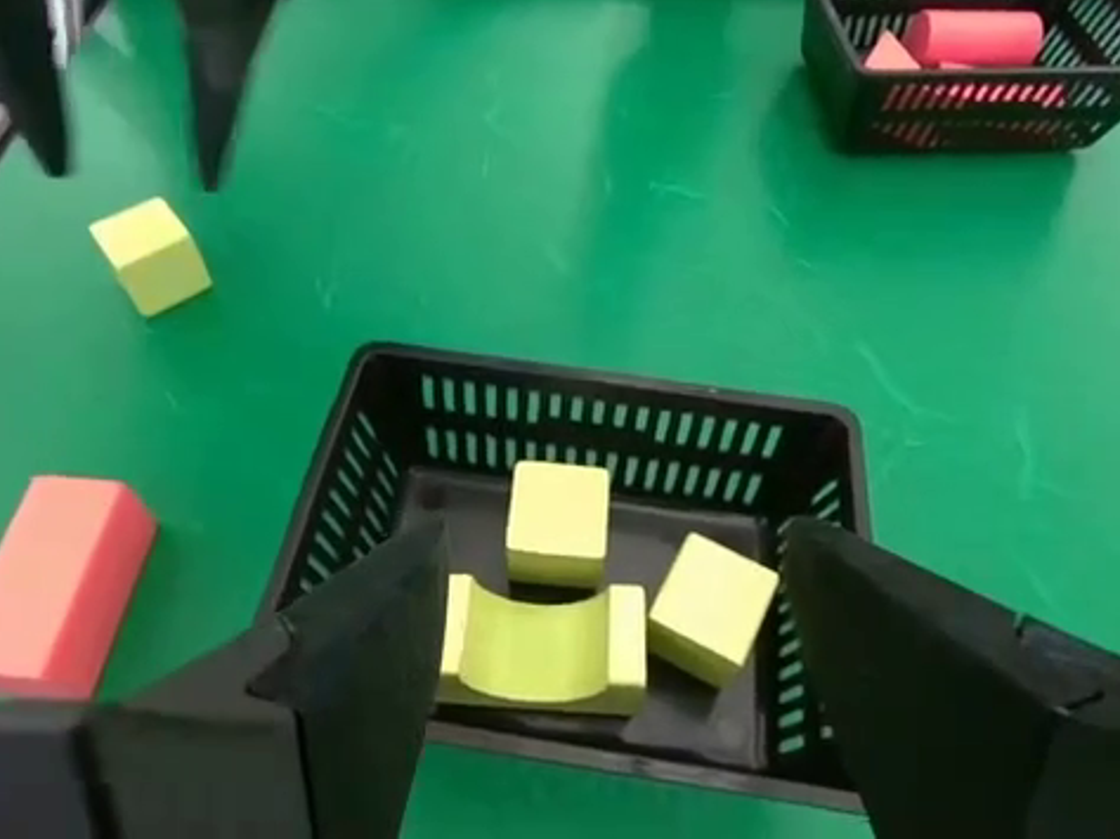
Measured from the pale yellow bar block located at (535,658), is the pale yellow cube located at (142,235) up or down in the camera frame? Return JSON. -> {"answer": "up"}
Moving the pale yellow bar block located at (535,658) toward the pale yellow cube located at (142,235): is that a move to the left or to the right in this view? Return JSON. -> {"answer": "left"}
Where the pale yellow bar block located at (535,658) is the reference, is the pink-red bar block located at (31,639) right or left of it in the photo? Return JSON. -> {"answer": "left"}
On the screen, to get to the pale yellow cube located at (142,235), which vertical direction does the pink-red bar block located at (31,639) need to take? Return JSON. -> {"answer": "up"}
